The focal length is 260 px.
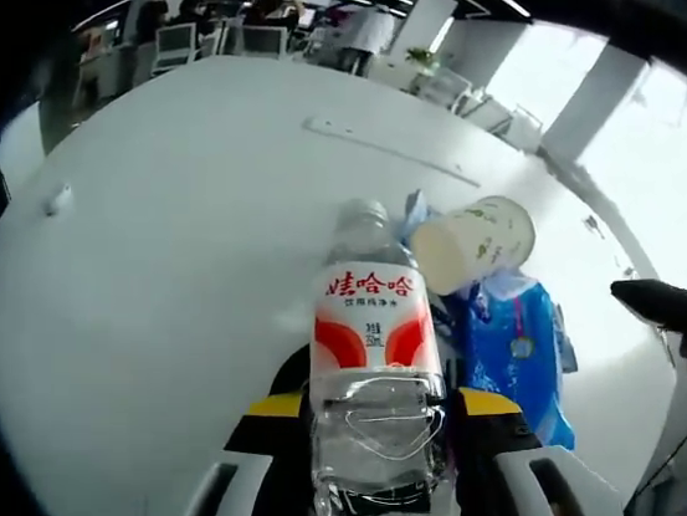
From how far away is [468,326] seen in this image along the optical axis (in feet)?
0.531

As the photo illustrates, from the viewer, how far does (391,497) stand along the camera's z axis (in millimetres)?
62

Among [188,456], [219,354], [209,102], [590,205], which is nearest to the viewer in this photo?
[188,456]

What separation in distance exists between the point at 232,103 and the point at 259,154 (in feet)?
0.619

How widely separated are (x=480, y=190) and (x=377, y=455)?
0.421 m

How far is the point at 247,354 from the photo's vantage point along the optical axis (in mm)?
134

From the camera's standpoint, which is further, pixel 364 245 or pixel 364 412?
pixel 364 245

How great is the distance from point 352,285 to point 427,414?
59 mm

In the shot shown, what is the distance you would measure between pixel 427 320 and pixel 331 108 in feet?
1.442

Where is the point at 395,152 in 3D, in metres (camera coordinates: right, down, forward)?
(0.074, -0.159, 0.366)

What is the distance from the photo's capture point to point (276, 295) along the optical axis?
0.165 metres

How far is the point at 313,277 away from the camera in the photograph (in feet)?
0.595

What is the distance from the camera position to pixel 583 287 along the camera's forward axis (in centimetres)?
32.4

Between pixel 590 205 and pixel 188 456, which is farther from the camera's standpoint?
pixel 590 205

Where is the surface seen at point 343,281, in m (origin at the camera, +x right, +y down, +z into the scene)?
(0.000, 0.010, 0.110)

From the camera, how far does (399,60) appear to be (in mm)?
2319

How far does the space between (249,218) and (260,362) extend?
115 millimetres

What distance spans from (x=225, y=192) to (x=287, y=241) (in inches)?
3.18

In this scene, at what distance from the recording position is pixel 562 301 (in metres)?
0.267

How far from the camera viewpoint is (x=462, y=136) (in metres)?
0.610

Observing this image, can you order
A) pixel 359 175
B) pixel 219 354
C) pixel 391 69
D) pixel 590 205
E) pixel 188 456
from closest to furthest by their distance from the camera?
pixel 188 456, pixel 219 354, pixel 359 175, pixel 590 205, pixel 391 69

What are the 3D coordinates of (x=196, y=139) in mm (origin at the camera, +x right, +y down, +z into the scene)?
(-178, -143, 258)

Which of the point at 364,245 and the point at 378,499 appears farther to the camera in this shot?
the point at 364,245
